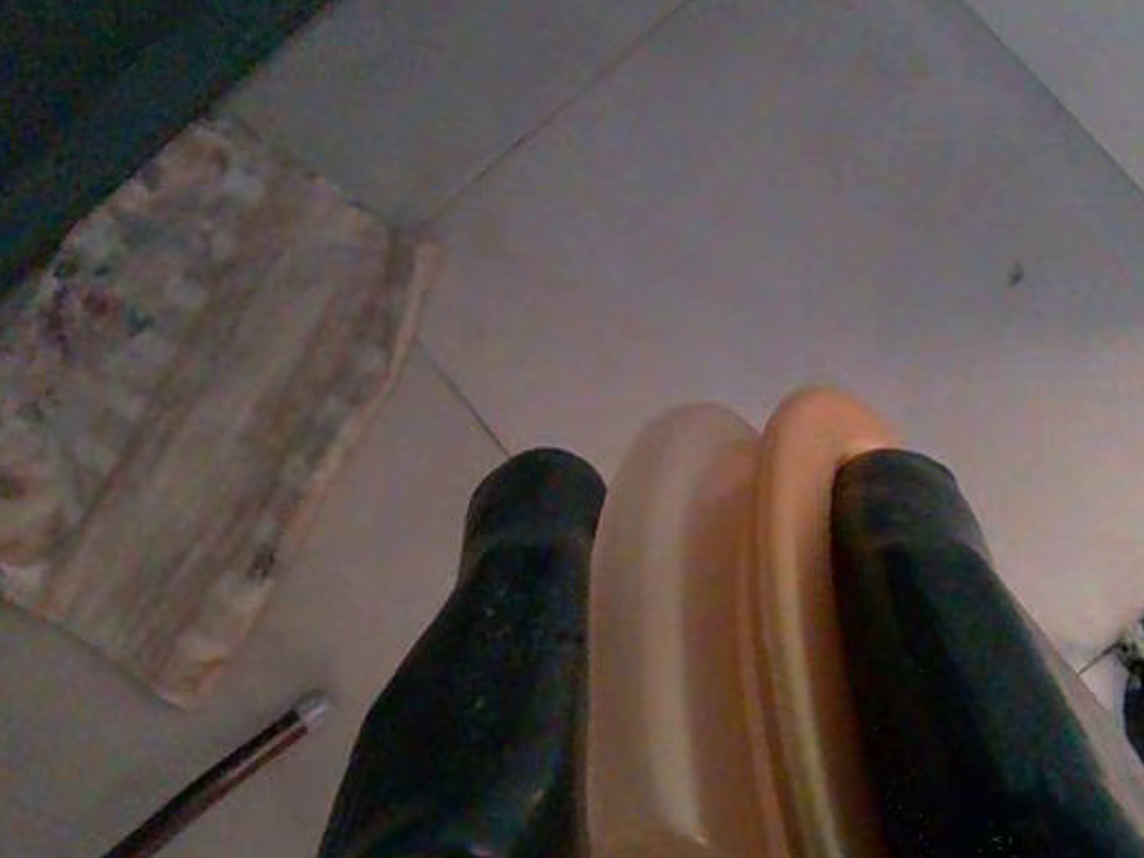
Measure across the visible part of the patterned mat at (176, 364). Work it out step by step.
True span ≈ 35.8 cm
Edge pixels: (25, 606), (299, 169)
Span in the image = √((299 - 25)² + (606 - 169)²) = 516 px
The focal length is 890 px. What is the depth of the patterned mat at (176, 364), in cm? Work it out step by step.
Distance from the camera = focal length · true span / span in the image = 890 · 35.8 / 516 = 61.7 cm
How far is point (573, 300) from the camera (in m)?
0.615
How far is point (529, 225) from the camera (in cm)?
62.4
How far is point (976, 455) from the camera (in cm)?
57.1
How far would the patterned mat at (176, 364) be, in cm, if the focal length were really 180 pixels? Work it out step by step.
Distance from the camera = focal length · true span / span in the image = 180 · 35.8 / 516 = 12.5 cm
